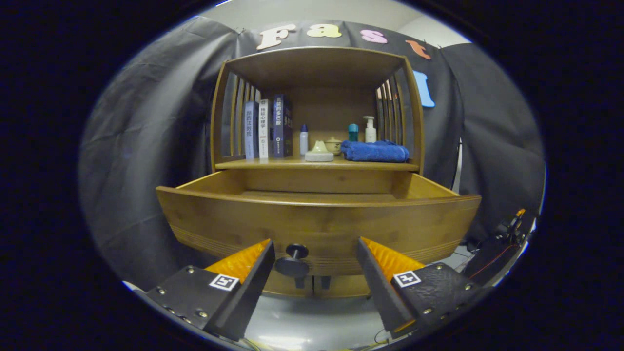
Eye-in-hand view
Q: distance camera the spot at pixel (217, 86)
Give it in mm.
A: 300
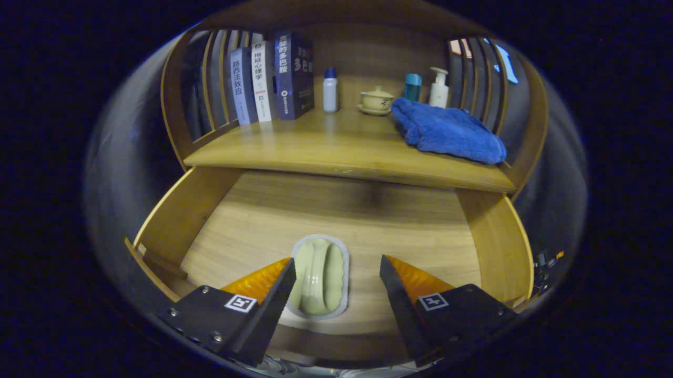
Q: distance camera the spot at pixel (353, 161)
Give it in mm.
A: 188
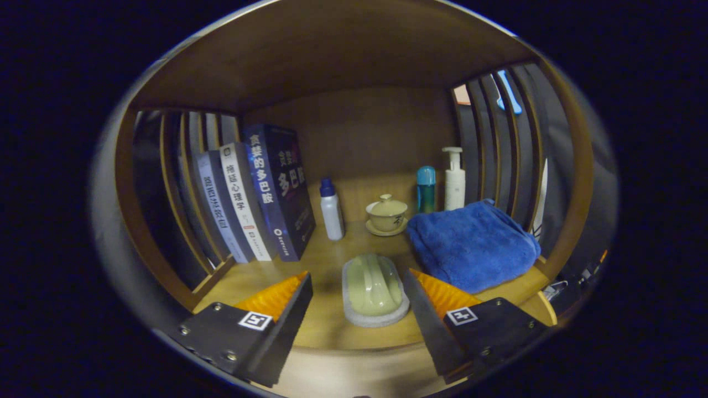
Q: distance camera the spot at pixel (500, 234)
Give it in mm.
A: 199
